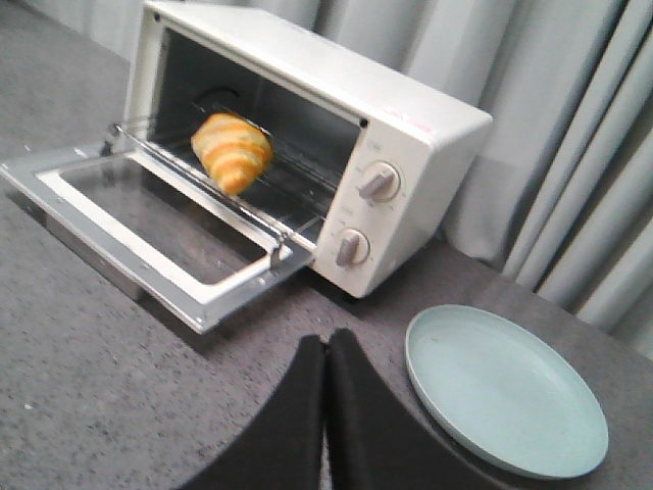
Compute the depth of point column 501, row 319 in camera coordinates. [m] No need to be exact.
about 0.56m
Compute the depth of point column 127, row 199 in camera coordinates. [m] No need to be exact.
about 0.56m
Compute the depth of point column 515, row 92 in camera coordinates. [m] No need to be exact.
about 0.66m
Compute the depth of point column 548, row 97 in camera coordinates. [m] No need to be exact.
about 0.63m
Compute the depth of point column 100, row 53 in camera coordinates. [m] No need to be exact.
about 0.93m
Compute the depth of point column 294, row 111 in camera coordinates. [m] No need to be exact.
about 0.71m
